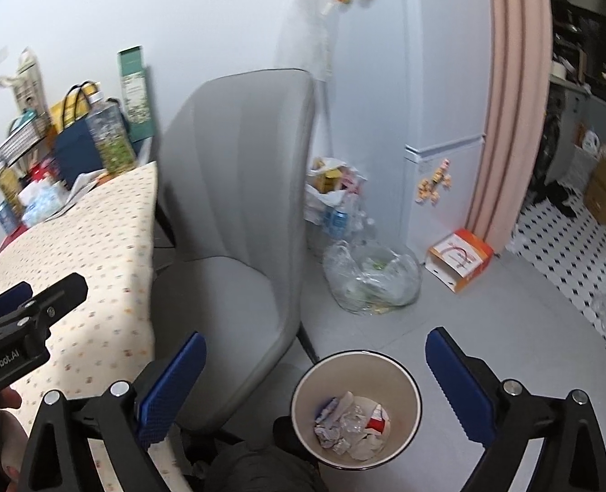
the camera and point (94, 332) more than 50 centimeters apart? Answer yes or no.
No.

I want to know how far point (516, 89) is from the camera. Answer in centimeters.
~66.2 centimeters.

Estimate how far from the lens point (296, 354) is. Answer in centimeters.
~95.6 centimeters.

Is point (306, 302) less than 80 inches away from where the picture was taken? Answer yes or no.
Yes.

